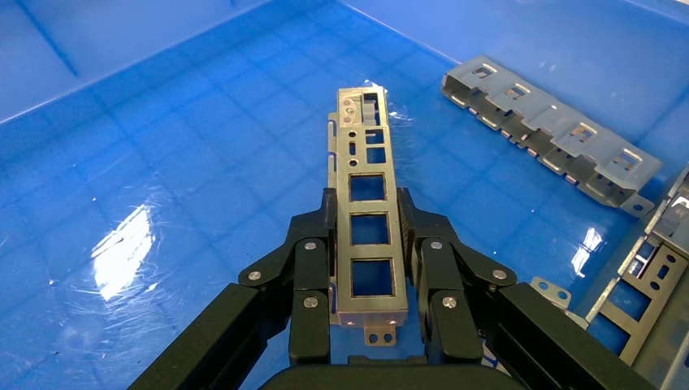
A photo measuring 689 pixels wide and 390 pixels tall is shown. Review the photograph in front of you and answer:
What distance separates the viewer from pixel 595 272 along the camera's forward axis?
185 mm

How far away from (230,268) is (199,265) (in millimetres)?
18

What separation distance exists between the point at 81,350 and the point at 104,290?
30 millimetres

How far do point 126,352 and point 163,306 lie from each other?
0.025 m

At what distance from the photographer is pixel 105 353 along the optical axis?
16.9 centimetres

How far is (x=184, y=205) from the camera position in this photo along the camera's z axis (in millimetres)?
215

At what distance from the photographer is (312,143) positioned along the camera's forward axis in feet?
0.792

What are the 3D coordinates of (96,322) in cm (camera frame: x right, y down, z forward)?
(-12.6, 6.3, 17.7)

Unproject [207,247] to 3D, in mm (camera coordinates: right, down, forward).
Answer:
(-78, 27, 200)

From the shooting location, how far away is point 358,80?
27.6 cm

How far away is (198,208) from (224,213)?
1.7 centimetres

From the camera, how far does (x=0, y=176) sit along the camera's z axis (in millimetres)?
230

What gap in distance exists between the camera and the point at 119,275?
0.191m

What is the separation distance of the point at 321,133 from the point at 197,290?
127 millimetres

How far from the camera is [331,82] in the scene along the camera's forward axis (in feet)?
0.905

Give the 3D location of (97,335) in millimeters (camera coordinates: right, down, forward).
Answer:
(-123, 68, 174)

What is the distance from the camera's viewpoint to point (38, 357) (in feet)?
0.554
